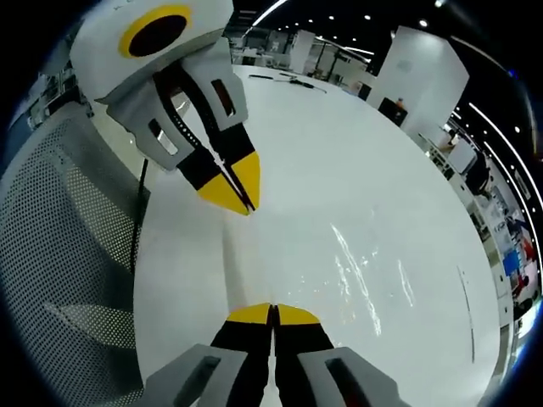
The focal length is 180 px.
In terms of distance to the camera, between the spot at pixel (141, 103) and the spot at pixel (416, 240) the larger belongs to the spot at pixel (416, 240).
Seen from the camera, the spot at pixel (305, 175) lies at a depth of 11 inches.
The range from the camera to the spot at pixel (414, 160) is 22 inches.
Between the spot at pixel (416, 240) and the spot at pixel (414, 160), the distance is 20 inches.
